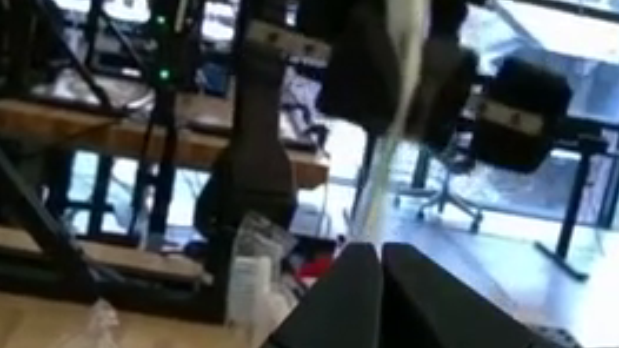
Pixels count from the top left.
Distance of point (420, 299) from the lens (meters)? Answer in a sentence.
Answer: In camera coordinates, point (420, 299) has a depth of 0.086 meters.
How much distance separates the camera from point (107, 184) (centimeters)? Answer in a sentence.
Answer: Point (107, 184) lies at roughly 294.6 centimeters from the camera.
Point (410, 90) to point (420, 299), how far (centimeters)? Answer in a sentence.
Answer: Point (410, 90) and point (420, 299) are 28.1 centimeters apart.
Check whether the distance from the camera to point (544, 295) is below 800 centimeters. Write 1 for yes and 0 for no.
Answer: 1
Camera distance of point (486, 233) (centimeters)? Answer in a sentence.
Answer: The range from the camera to point (486, 233) is 479.8 centimeters.
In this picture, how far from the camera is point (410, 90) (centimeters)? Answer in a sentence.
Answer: The z-distance from the camera to point (410, 90) is 35.9 centimeters.
